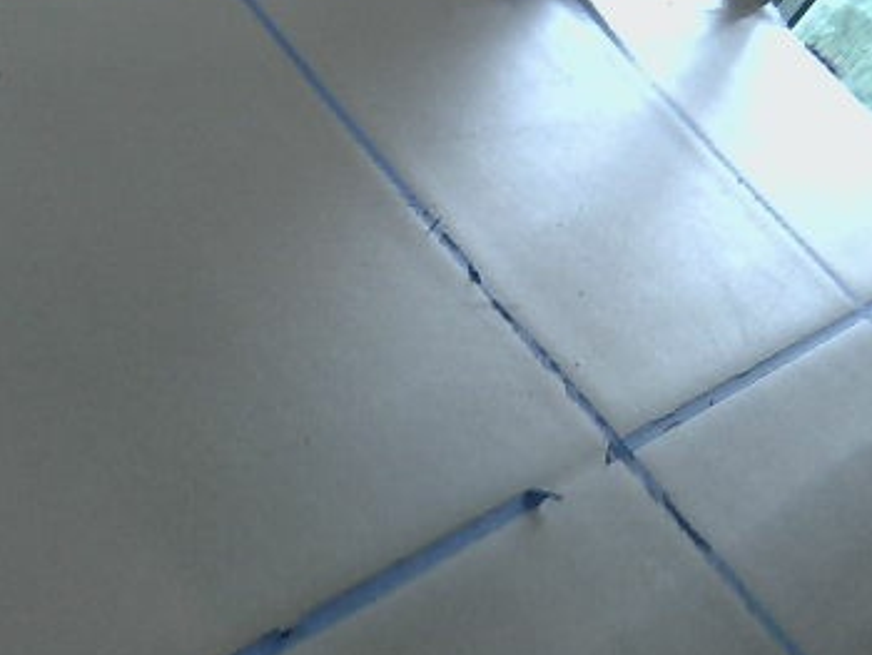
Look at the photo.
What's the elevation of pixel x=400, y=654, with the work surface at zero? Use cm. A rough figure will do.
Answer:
0 cm
